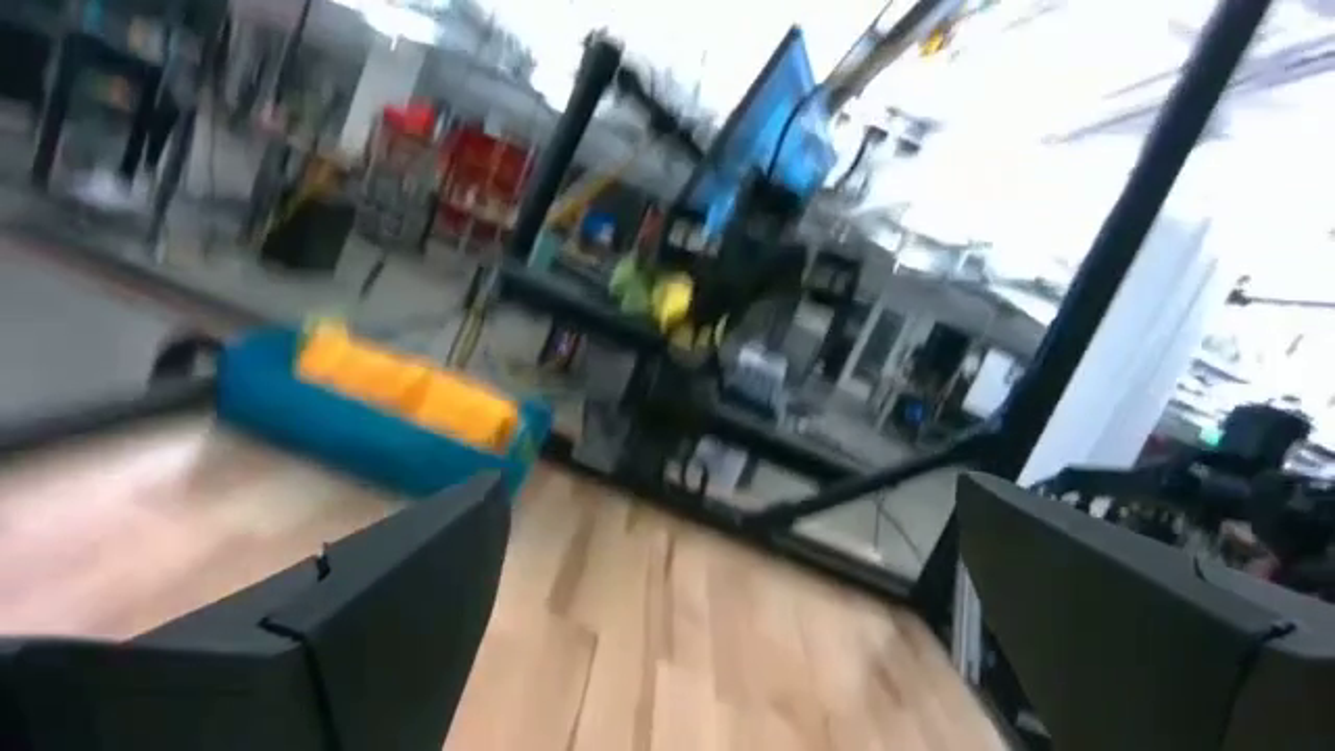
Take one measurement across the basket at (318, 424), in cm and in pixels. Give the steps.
Physical span ≈ 24.1 cm
Edge pixels: (220, 374), (530, 465)
Span in pixels = √((530 − 220)² + (465 − 374)²) = 323 px
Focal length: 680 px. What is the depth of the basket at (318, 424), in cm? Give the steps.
Distance = focal length × physical span / span in pixels = 680 × 24.1 / 323 = 50.7 cm
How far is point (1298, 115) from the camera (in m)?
2.84
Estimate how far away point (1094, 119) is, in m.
3.29
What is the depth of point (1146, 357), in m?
3.02
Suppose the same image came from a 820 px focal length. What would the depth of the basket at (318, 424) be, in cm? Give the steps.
Distance = focal length × physical span / span in pixels = 820 × 24.1 / 323 = 61.2 cm
